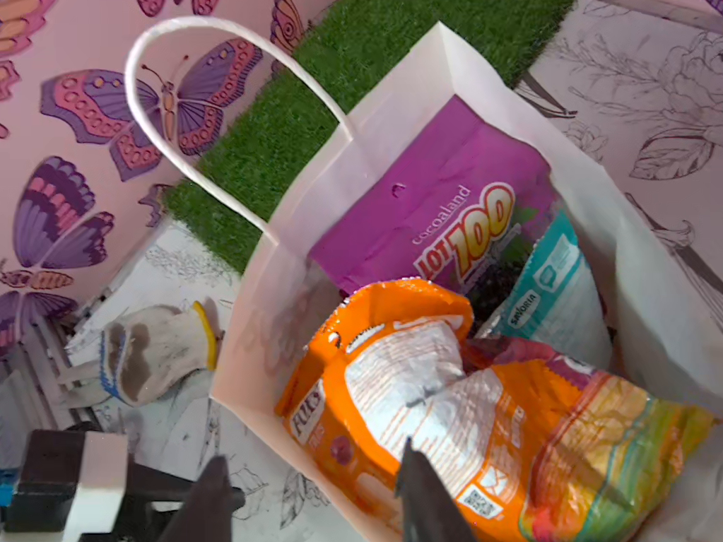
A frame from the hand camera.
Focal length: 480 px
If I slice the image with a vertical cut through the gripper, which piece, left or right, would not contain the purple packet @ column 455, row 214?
left

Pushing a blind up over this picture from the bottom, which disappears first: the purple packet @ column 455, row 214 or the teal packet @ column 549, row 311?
the teal packet

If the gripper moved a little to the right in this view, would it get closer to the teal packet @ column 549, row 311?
yes

